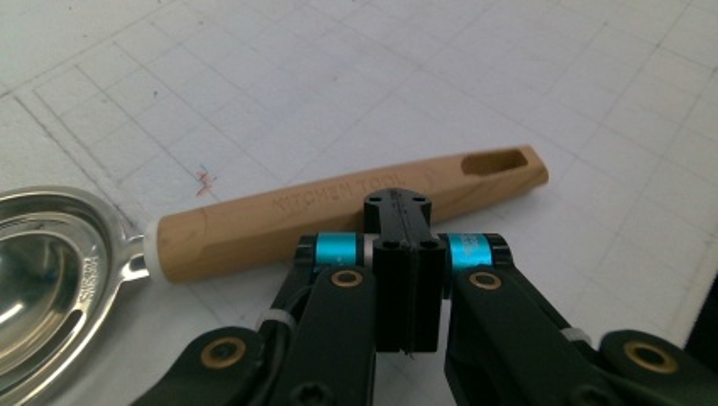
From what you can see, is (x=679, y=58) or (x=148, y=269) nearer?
(x=148, y=269)

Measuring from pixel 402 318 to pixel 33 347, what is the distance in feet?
0.350

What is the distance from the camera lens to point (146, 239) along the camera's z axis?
10.5 cm

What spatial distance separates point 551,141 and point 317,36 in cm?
11.0

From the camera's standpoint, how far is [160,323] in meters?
0.106

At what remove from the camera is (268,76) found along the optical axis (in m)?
0.156

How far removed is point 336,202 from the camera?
0.093 meters

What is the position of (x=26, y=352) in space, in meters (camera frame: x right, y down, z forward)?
(-0.094, 0.042, 0.103)

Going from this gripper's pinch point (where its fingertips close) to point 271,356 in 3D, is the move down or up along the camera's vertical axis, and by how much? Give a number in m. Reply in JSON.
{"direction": "down", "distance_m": 0.016}

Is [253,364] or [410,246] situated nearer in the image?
[253,364]

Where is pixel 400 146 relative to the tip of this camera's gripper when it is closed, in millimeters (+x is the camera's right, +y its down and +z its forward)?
(6, -29, 23)

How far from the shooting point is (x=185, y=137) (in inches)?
5.53

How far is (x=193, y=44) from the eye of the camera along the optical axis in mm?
167

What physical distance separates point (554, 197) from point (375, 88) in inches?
3.13

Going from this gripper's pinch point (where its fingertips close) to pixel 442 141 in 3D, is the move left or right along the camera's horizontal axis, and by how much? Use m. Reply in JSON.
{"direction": "right", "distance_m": 0.022}

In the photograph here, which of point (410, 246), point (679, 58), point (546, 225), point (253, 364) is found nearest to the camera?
point (253, 364)

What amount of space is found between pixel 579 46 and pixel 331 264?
15.6 centimetres

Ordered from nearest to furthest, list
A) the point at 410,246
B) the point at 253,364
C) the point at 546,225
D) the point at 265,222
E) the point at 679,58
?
1. the point at 253,364
2. the point at 410,246
3. the point at 265,222
4. the point at 546,225
5. the point at 679,58

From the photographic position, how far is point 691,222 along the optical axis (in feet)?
0.390

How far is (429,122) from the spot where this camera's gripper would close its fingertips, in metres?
0.051

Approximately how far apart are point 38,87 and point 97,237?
0.289ft

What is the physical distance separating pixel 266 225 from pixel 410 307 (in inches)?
1.67

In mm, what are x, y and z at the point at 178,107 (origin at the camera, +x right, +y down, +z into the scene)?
(-73, -39, 148)

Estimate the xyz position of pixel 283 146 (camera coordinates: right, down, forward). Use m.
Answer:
(-0.028, -0.021, 0.138)

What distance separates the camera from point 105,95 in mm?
153

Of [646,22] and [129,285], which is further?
[646,22]

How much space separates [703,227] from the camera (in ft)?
0.386
